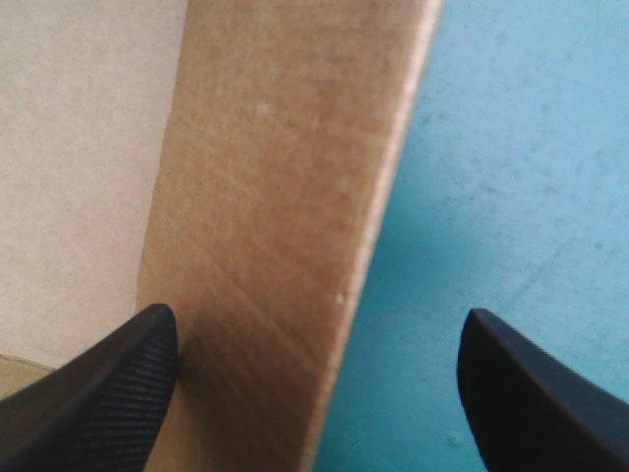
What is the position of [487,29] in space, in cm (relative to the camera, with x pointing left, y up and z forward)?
(-6.0, 6.3, 16.8)

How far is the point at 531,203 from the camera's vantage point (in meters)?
0.174

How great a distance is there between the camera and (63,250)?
199 millimetres

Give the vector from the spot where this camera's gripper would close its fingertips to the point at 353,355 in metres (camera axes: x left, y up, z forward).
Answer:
(-0.014, -0.023, 0.068)

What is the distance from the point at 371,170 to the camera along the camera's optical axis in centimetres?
7.3

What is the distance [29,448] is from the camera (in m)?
0.062

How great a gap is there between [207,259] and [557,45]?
0.447ft

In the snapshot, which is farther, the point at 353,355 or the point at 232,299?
the point at 353,355

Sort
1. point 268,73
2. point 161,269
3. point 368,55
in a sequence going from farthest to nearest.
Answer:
1. point 161,269
2. point 268,73
3. point 368,55

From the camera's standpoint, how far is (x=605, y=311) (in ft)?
0.577

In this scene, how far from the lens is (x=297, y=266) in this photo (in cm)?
8.7

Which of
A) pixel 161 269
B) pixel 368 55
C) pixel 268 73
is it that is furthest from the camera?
pixel 161 269

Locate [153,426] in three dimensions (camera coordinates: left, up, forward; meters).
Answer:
(0.035, -0.047, 0.107)

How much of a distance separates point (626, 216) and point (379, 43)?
0.141 m

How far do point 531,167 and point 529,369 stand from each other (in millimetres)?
101

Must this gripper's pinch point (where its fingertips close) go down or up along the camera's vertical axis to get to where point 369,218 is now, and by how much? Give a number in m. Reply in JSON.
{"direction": "up", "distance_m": 0.031}

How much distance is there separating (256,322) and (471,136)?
0.113m

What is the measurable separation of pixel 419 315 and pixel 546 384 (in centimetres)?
10.0

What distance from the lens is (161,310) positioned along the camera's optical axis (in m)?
0.113

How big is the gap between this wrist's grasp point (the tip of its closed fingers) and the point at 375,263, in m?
0.066

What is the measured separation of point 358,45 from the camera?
7.8 cm

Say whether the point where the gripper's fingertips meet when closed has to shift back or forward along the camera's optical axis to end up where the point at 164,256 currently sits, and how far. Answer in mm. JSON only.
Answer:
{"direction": "forward", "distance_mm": 41}

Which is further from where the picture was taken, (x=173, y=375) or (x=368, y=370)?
(x=368, y=370)

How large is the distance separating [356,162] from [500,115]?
4.55 inches

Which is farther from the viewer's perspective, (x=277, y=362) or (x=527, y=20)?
(x=527, y=20)

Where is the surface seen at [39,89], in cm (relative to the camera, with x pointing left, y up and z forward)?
(10.7, 4.8, 19.1)

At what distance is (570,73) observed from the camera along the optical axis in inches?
6.58
